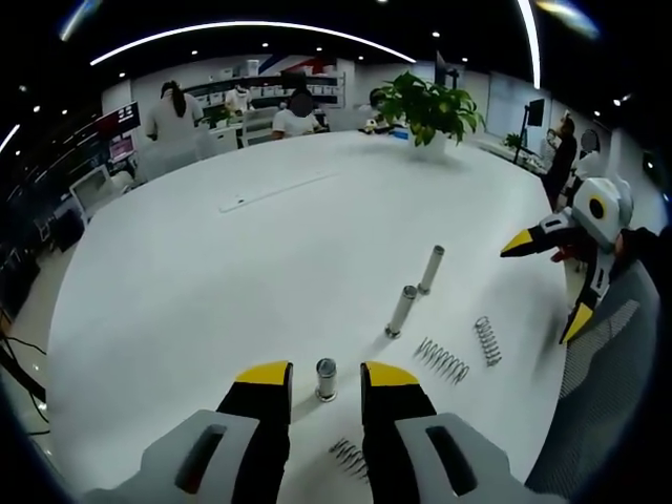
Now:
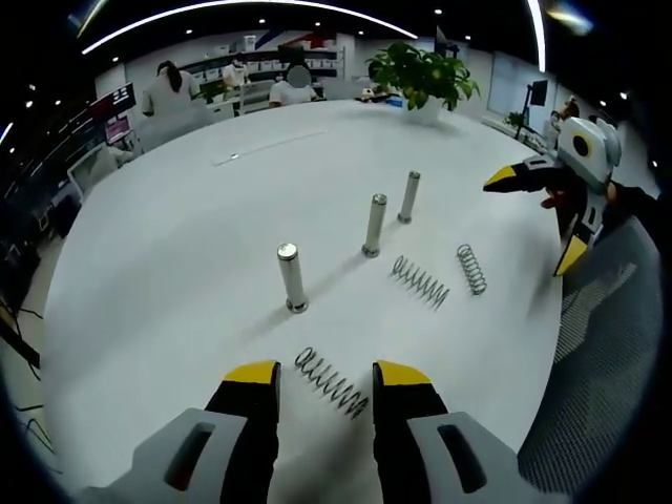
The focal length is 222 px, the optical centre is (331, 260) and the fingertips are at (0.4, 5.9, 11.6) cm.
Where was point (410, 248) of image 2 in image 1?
[430, 323]
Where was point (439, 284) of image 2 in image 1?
[459, 362]
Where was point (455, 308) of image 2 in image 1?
[471, 382]
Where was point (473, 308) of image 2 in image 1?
[487, 379]
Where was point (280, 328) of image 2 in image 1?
[311, 416]
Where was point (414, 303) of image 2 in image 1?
[435, 382]
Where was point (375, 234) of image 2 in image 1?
[401, 320]
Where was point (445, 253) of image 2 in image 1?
[463, 325]
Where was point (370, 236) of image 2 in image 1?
[395, 321]
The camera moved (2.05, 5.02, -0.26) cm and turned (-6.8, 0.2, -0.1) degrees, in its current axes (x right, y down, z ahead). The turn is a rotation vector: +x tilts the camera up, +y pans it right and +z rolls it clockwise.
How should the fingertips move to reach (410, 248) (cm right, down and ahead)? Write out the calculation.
Same point in image 1: (430, 323)
Lens distortion: too large to triangulate
Depth ≈ 20.6 cm
Right of the camera ≈ 7.6 cm
Down from the camera ≈ -1.2 cm
Offset = (right, down, depth) - fingertips = (7.6, -1.2, 20.6) - (0.4, 5.9, 11.6) = (7.2, -7.1, 9.0) cm
Between the fingers? no
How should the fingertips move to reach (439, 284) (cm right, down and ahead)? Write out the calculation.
Same point in image 1: (459, 362)
Lens distortion: too large to triangulate
Depth ≈ 17.7 cm
Right of the camera ≈ 9.4 cm
Down from the camera ≈ 2.0 cm
Offset = (right, down, depth) - fingertips = (9.4, 2.0, 17.7) - (0.4, 5.9, 11.6) = (9.0, -3.9, 6.1) cm
Between the fingers? no
